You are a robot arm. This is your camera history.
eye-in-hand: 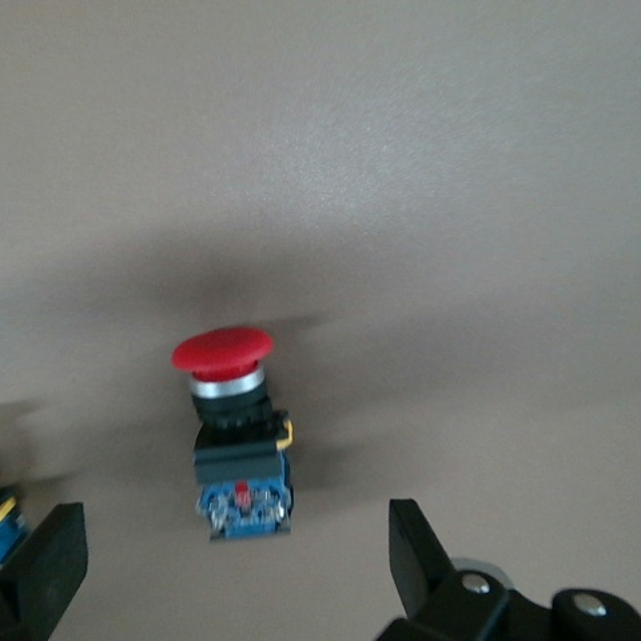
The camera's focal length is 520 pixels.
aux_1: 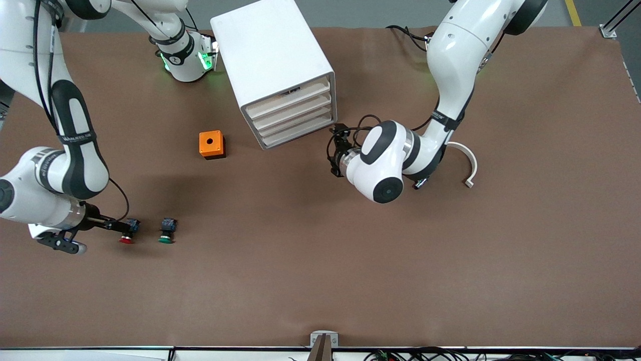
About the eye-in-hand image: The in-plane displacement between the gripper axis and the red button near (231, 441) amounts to 4 millimeters left and 12 millimeters up.
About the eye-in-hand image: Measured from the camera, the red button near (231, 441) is 192 millimeters away.
